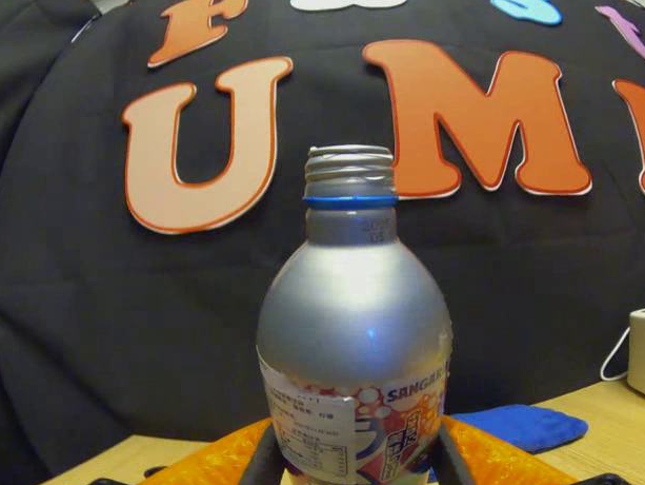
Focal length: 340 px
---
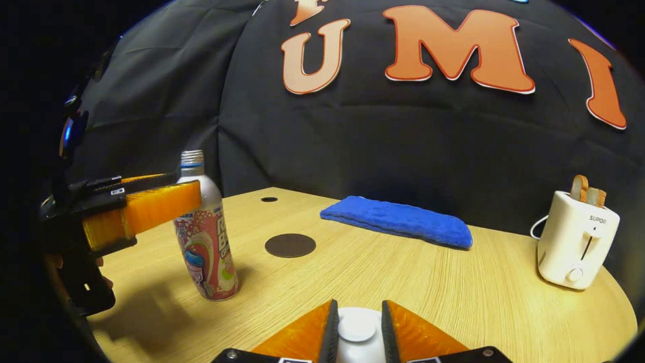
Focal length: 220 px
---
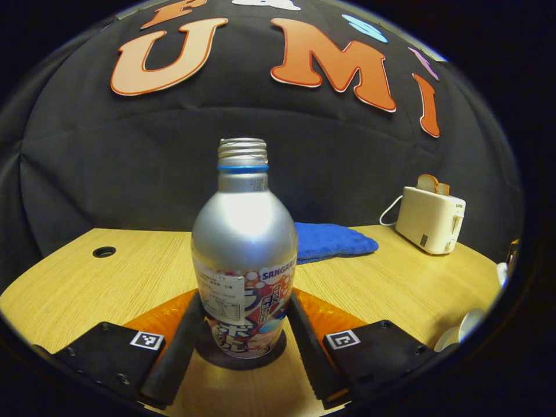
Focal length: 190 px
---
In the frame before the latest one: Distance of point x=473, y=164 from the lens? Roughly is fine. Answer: 43 centimeters.
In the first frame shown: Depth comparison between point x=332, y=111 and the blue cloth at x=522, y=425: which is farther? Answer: Point x=332, y=111.
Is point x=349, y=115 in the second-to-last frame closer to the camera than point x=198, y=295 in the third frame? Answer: Nope.
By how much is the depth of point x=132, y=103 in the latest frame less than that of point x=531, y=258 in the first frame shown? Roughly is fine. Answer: 19 centimeters.
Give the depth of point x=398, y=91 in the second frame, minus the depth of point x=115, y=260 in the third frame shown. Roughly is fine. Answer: 28 centimeters.
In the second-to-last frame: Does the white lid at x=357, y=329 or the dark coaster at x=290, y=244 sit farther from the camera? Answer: The dark coaster.
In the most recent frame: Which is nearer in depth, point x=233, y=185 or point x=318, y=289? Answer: Point x=233, y=185.
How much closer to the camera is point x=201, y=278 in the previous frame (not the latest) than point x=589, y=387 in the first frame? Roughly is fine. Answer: 20 centimeters.
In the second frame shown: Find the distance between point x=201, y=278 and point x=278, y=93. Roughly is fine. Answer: 75 centimeters.
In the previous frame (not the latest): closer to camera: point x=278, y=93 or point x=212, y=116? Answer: Point x=278, y=93.
